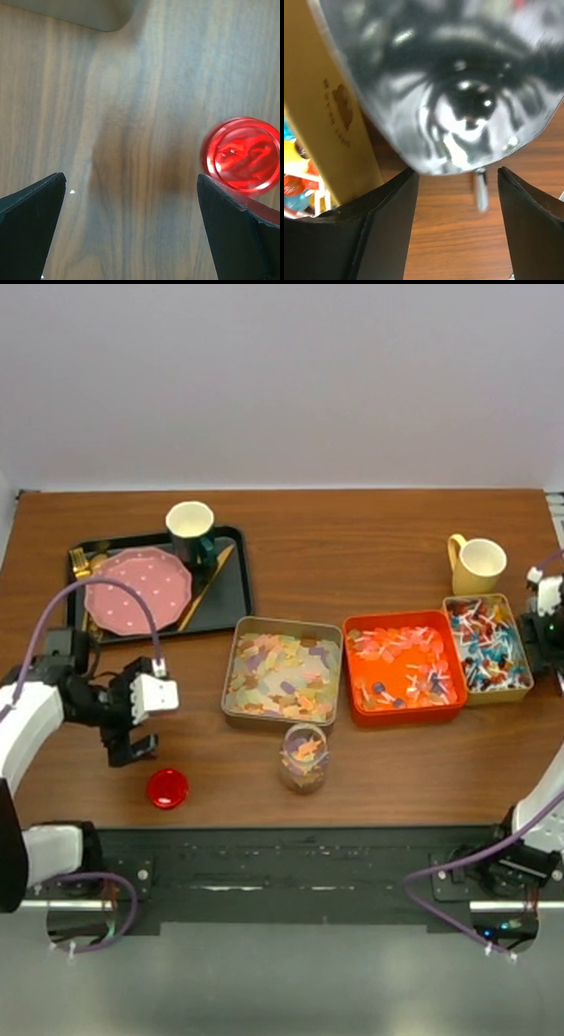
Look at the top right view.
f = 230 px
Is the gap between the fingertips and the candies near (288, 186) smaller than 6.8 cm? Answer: nope
